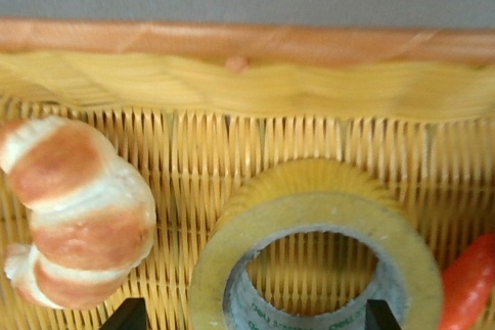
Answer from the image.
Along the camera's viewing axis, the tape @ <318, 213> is 15.9 cm out.
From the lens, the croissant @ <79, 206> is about 16.6 cm away.
